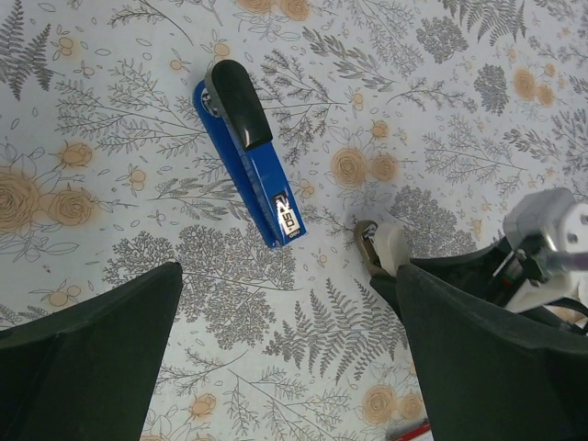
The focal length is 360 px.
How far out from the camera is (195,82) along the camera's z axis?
298 mm

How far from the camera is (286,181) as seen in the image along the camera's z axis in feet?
0.915

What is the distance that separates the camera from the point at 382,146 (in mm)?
366

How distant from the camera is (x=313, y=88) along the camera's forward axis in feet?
1.111

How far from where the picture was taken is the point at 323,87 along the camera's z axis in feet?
1.124

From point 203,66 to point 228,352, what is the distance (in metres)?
0.242

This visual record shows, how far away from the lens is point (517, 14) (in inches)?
17.77

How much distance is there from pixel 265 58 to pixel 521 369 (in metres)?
0.318

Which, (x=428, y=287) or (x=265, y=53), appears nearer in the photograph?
(x=428, y=287)

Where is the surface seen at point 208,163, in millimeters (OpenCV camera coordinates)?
(-74, -52, 300)

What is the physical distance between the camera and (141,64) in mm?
282

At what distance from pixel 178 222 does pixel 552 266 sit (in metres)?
0.255

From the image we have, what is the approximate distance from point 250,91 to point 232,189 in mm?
86

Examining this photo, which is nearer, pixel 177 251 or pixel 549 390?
pixel 549 390

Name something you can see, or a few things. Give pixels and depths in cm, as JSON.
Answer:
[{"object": "stapler", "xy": [246, 152], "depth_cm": 26.2}]

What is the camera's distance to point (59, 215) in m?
0.258

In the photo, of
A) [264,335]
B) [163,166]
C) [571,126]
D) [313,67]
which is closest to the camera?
[163,166]

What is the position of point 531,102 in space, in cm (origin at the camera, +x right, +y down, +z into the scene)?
(30.4, -15.9, 45.5)
